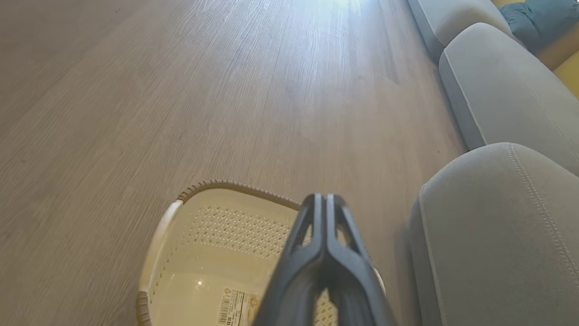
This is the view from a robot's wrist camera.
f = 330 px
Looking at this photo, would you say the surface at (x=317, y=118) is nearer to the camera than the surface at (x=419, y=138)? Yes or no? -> Yes.
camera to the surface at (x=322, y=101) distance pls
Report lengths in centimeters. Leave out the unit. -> 98.4
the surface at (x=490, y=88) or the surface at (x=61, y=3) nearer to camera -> surface at (x=61, y=3)
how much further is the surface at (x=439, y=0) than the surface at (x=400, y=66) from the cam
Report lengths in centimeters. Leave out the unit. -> 31.6
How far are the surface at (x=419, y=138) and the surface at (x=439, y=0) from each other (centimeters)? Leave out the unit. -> 114.2
